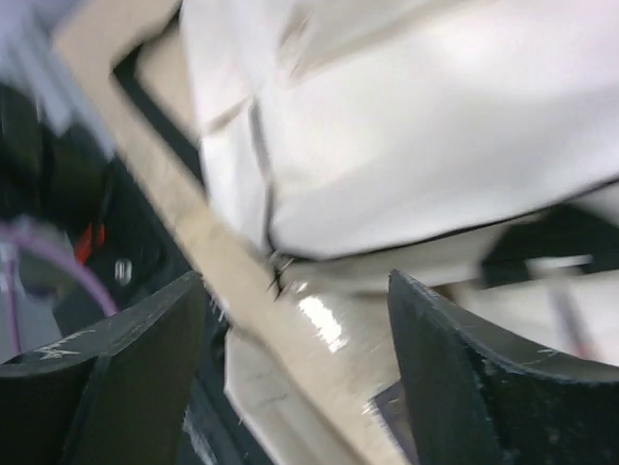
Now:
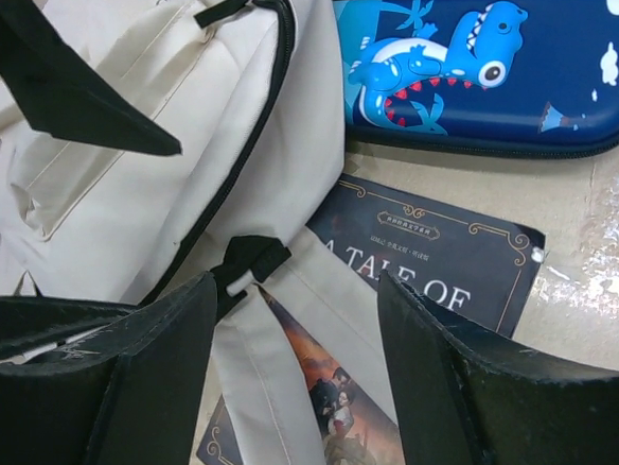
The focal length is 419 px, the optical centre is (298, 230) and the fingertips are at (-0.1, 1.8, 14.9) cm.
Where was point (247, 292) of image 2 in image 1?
[550, 274]
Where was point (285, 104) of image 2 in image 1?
out of view
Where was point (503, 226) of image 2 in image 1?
out of view
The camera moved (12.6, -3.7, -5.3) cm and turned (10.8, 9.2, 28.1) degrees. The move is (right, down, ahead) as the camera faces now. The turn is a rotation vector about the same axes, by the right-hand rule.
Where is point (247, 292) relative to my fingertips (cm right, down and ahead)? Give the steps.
Same point in image 1: (550, 274)
Lens distortion: small
Corrected for the turn = (550, 274) rotated by (-10.8, -9.2, -28.1) degrees = (480, 244)
Disparity in x = 480 - 247 = 233 px
Pixels from centre = 480 - 298 = 182 px
Depth = (focal length × move right - pixels from centre × move ahead) / disparity = (419 × 12.6 - 182 × (-5.3)) / 233 = (5279.4 - (-964.6)) / 233 = 6244 / 233 = 26.8 cm
Right of the camera = (x - centre x) × depth / focal length = (247 - 298) × 26.8 / 419 = -3.3 cm
Down from the camera = (y - centre y) × depth / focal length = (292 - 230) × 26.8 / 419 = 4.0 cm
From the fingertips = (right, down, depth) - fingertips = (-3.3, 4.0, 26.8) - (-0.1, 1.8, 14.9) = (-3.2, 2.2, 11.9) cm
Is that point where the fingertips would close? no
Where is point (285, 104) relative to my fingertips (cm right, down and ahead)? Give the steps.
Same point in image 1: out of view, so can't triangulate
Estimated depth ≈ 25.2 cm
Right of the camera = (x - centre x) × depth / focal length = (285 - 298) × 25.2 / 419 = -0.8 cm
Down from the camera = (y - centre y) × depth / focal length = (104 - 230) × 25.2 / 419 = -7.6 cm
From the fingertips = (right, down, depth) - fingertips = (-0.8, -7.6, 25.2) - (-0.1, 1.8, 14.9) = (-0.7, -9.4, 10.3) cm
Is that point where the fingertips would close? no
